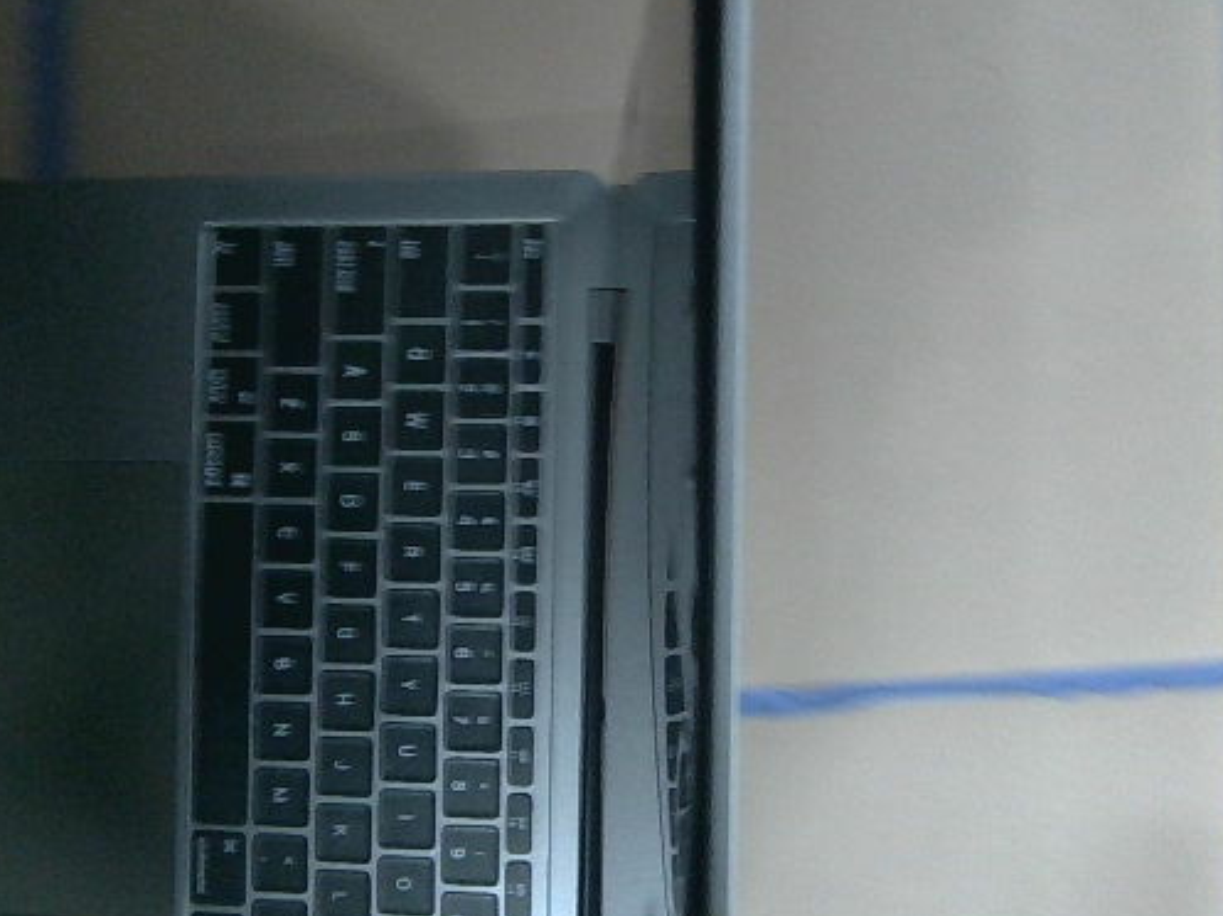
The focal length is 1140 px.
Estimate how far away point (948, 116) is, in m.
0.380
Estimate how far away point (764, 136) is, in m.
0.375
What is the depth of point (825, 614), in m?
0.374
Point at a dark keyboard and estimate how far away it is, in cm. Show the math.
Position in the image: (375, 390)
Opposite edges: (197, 656), (542, 658)
Span in the image = sqrt((542 - 197)**2 + (658 - 656)**2) = 345 px
Physical span ~ 10.3 cm
Distance from the camera = focal length * physical span / span in the image = 1140 * 10.3 / 345 = 34.0 cm
